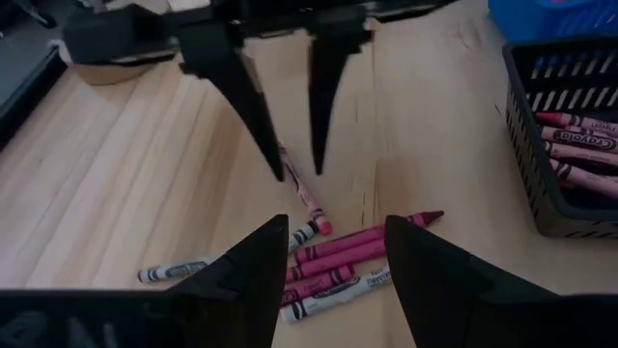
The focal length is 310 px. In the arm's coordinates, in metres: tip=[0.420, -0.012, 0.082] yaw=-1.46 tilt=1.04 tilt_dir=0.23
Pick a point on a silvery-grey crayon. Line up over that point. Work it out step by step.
Silvery-grey crayon: pixel (346, 291)
Going straight down, the gripper lands at: (360, 302)
Gap right in the image ≈ -0.008 m
Gap up in the image ≈ 0.004 m
Image right, in the arm's axes = (cos(yaw), sin(yaw)) = (cos(-1.46), sin(-1.46)) = (0.111, -0.994)
Image up, in the arm's axes = (-sin(yaw), cos(yaw)) = (0.994, 0.111)
Move = gap right × image right + gap up × image up = -0.008 × (0.111, -0.994) + 0.004 × (0.994, 0.111) = (0.003, 0.008) m
Goal = tip + move = (0.420, -0.012) + (0.003, 0.008) = (0.423, -0.004) m
Length of the move = √(0.003² + 0.008²) = 0.009 m
Lined up before the move (within 0.02 m)? 0.009 < 0.02, so yes
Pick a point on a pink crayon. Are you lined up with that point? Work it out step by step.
Pink crayon: pixel (321, 283)
Going straight down, the gripper lands at: (360, 302)
Gap right in the image ≈ -0.021 m
Gap up in the image ≈ 0.008 m
Image right, in the arm's axes = (cos(yaw), sin(yaw)) = (cos(-1.46), sin(-1.46)) = (0.111, -0.994)
Image up, in the arm's axes = (-sin(yaw), cos(yaw)) = (0.994, 0.111)
Move = gap right × image right + gap up × image up = -0.021 × (0.111, -0.994) + 0.008 × (0.994, 0.111) = (0.006, 0.022) m
Goal = tip + move = (0.420, -0.012) + (0.006, 0.022) = (0.426, 0.010) m
Length of the move = √(0.006² + 0.022²) = 0.023 m
Lined up (within 0.02 m)? 0.023 ≥ 0.02, so no
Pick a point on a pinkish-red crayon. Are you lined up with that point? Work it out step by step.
Pinkish-red crayon: pixel (372, 233)
Going straight down, the gripper lands at: (360, 302)
Gap right in the image ≈ 0.011 m
Gap up in the image ≈ 0.035 m
Image right, in the arm's axes = (cos(yaw), sin(yaw)) = (cos(-1.46), sin(-1.46)) = (0.111, -0.994)
Image up, in the arm's axes = (-sin(yaw), cos(yaw)) = (0.994, 0.111)
Move = gap right × image right + gap up × image up = 0.011 × (0.111, -0.994) + 0.035 × (0.994, 0.111) = (0.036, -0.007) m
Goal = tip + move = (0.420, -0.012) + (0.036, -0.007) = (0.456, -0.019) m
Length of the move = √(0.036² + (-0.007)²) = 0.037 m
Lined up (within 0.02 m)? 0.037 ≥ 0.02, so no
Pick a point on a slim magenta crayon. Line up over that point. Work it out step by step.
Slim magenta crayon: pixel (570, 173)
Going straight down, the gripper lands at: (360, 302)
Gap right in the image ≈ 0.121 m
Gap up in the image ≈ 0.053 m
Image right, in the arm's axes = (cos(yaw), sin(yaw)) = (cos(-1.46), sin(-1.46)) = (0.111, -0.994)
Image up, in the arm's axes = (-sin(yaw), cos(yaw)) = (0.994, 0.111)
Move = gap right × image right + gap up × image up = 0.121 × (0.111, -0.994) + 0.053 × (0.994, 0.111) = (0.066, -0.114) m
Goal = tip + move = (0.420, -0.012) + (0.066, -0.114) = (0.486, -0.126) m
Length of the move = √(0.066² + (-0.114)²) = 0.132 m
Lined up before the move (within 0.02 m)? 0.132 ≥ 0.02, so no
